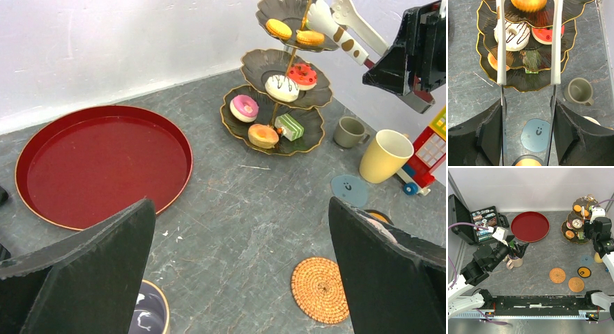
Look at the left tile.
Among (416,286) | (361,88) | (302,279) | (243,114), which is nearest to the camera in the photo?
(416,286)

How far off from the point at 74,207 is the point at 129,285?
46.1cm

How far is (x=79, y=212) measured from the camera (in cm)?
52.0

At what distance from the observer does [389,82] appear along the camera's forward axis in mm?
388

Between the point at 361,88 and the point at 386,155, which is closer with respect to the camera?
the point at 386,155

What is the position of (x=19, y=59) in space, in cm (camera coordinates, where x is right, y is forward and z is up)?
(-36.7, 56.9, 19.5)

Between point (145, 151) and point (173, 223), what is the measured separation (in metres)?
0.177

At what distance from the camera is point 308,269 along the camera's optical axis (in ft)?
1.634

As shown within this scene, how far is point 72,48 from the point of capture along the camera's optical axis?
0.607m

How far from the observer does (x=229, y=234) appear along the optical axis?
1.736ft

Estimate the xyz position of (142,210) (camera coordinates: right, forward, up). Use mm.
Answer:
(-35, 133, -19)

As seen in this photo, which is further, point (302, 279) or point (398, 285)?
point (302, 279)

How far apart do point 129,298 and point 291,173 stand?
0.552 m

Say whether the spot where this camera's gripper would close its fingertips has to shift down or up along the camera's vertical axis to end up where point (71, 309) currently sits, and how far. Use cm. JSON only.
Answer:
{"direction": "down", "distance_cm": 1.7}

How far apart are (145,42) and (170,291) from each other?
0.525 meters

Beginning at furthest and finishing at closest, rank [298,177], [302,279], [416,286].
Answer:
[298,177] > [302,279] > [416,286]

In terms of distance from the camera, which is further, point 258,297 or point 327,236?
point 327,236

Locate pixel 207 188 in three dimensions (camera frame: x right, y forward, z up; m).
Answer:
(-0.029, 0.585, -0.042)

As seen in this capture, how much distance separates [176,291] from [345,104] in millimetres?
708

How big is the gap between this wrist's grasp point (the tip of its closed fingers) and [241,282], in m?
0.369

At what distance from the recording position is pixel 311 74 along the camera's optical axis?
0.629 m

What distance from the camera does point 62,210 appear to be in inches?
20.40

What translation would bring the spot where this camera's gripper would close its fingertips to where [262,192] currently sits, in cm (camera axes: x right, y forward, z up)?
(7.2, 44.7, -3.1)

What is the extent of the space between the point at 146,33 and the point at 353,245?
67.9 centimetres

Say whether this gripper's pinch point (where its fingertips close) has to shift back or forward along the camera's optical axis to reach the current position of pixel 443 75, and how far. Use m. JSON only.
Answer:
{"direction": "forward", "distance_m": 0.200}

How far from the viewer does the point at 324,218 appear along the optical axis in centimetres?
57.4

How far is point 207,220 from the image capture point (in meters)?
0.542
